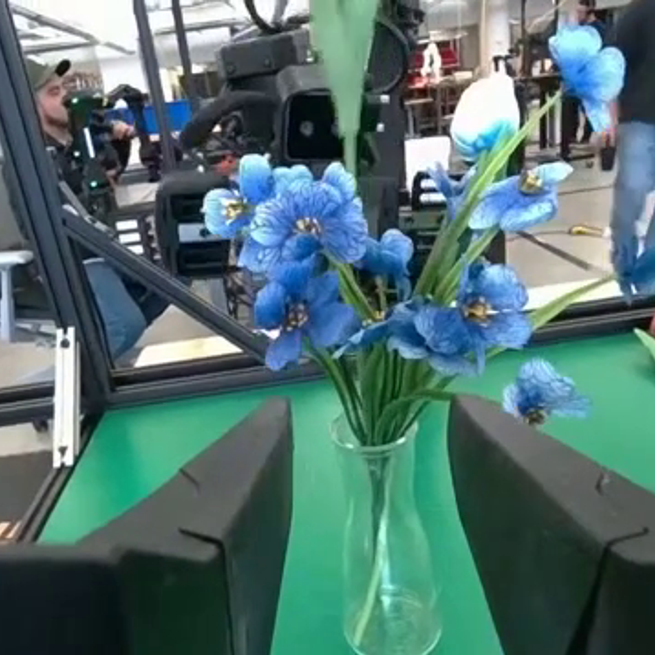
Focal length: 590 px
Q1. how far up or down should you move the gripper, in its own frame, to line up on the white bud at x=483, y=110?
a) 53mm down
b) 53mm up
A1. b

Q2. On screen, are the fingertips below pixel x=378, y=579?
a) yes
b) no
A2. b

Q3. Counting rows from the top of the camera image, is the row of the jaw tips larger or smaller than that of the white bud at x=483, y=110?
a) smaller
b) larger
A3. b

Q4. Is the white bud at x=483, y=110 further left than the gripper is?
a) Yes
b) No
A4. b

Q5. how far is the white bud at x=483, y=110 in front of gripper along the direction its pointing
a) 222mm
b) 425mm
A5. a

